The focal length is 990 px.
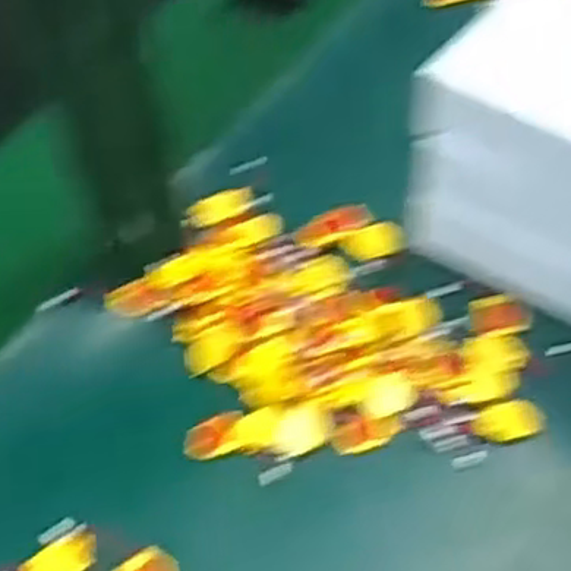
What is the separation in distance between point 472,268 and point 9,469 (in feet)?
0.878

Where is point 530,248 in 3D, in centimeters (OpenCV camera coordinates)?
(12.5, -1.9, 51.2)

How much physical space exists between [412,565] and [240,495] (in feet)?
0.291

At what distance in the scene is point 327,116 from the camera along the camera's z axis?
67.8 centimetres

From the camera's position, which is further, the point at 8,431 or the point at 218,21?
the point at 218,21

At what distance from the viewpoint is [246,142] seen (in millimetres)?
671

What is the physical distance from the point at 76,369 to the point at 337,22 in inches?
13.84

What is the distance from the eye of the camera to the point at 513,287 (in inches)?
21.31

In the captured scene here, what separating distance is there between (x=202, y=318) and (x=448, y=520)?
162 millimetres

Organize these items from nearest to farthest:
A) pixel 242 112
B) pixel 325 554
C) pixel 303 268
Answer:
pixel 325 554, pixel 303 268, pixel 242 112

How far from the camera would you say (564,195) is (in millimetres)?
472

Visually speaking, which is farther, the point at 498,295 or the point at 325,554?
the point at 498,295

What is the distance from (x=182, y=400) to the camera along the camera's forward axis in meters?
0.504

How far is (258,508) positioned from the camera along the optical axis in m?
0.486

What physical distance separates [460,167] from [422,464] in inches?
5.86

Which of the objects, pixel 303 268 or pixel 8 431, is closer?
pixel 8 431

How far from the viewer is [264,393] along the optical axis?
0.502 m

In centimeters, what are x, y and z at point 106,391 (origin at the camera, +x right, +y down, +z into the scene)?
(-9.2, 5.5, 50.5)

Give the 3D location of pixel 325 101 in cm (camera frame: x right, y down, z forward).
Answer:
(2.7, -12.6, 67.9)

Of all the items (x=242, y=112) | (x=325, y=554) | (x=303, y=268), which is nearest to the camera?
(x=325, y=554)

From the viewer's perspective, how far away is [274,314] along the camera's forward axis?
0.520m

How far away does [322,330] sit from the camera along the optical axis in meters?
0.516

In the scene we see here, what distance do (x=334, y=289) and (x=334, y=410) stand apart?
0.243 ft
